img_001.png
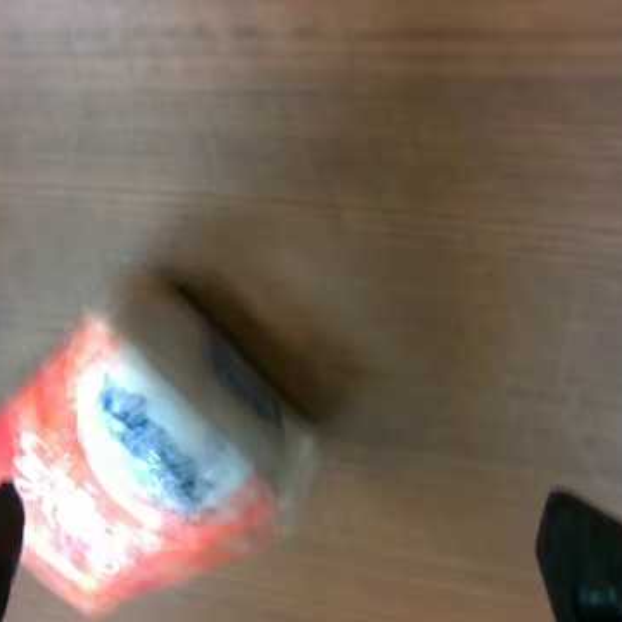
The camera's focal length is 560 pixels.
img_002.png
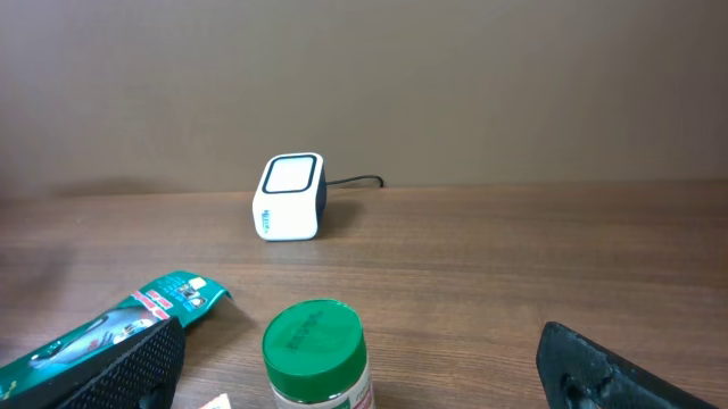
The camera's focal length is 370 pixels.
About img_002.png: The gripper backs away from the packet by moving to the right.
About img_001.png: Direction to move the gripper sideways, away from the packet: right.
